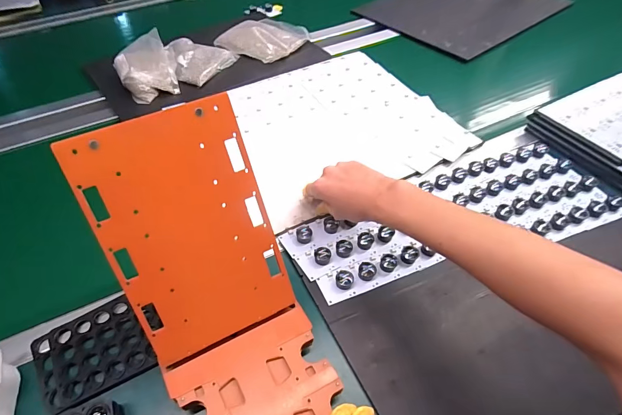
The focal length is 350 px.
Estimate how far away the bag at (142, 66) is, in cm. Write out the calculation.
Edges: (141, 35), (178, 94)
Actual size ≈ 14.7 cm
Size in pixels = √((178 − 141)² + (94 − 35)²) = 70 px
Depth = focal length × actual size / size in pixels = 350 × 14.7 / 70 = 73.5 cm
